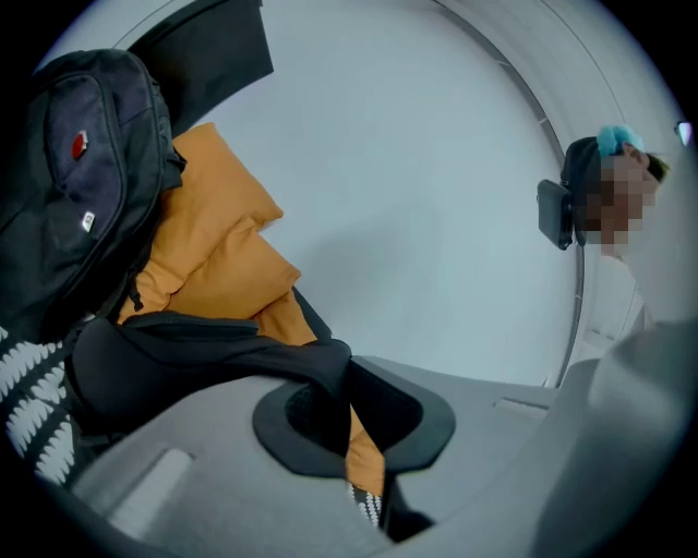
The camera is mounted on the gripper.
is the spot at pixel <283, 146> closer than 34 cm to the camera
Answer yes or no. no
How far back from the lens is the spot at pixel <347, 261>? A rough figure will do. 56 cm
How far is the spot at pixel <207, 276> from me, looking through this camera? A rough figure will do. 31 cm
